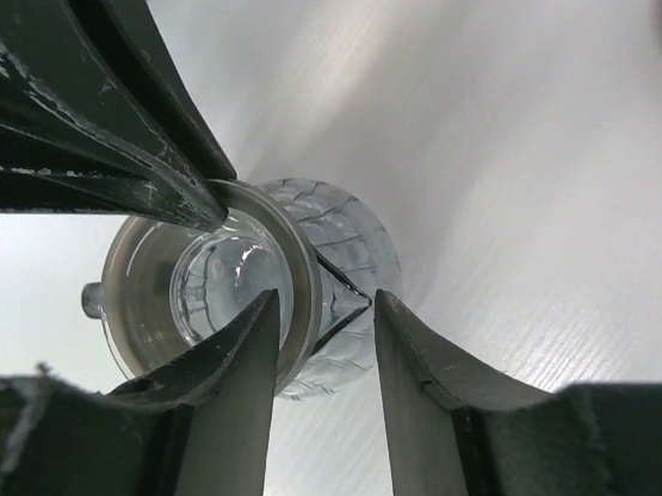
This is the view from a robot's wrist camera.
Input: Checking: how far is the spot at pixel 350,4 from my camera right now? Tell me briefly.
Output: Around 9.7 inches.
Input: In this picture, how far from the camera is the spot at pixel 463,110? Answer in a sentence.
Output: That's 8.9 inches.
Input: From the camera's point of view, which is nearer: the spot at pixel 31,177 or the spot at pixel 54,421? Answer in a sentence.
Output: That's the spot at pixel 54,421.
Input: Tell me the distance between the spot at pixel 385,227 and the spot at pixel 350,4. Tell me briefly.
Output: approx 4.8 inches
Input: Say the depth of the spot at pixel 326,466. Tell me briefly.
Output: 9.4 inches, roughly.
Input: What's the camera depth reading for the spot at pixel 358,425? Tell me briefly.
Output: Maybe 9.3 inches.
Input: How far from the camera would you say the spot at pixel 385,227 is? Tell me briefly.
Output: Roughly 9.3 inches.
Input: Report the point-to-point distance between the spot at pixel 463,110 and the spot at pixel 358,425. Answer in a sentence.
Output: They're about 6.5 inches apart.
